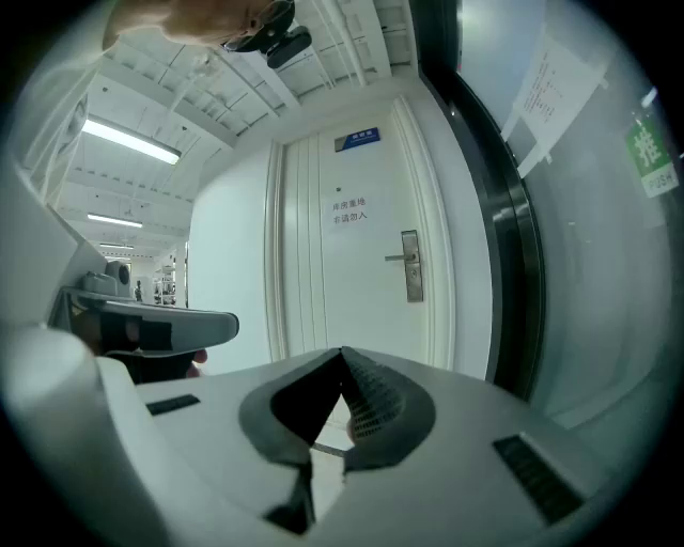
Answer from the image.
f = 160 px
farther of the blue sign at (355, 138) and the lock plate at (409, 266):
blue sign
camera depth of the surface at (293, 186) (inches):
38.5
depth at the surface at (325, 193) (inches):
35.0
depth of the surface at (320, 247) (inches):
34.7
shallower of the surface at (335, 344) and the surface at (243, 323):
surface at (335, 344)
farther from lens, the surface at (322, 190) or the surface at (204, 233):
surface at (204, 233)
